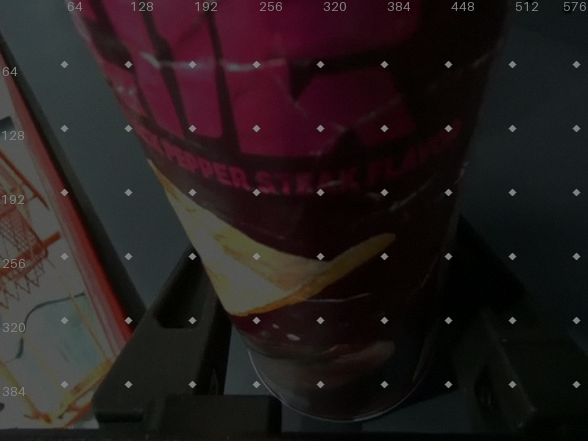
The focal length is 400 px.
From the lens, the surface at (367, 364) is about 93 mm away.
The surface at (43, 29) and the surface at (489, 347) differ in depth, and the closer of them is the surface at (489, 347).
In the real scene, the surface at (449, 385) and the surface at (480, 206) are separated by 98 mm, point to point.
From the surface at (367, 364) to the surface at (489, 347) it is 27 mm.
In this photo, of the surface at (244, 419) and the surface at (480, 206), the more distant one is the surface at (480, 206).
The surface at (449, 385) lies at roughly 146 mm from the camera.
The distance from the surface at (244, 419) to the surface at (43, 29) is 542 mm.
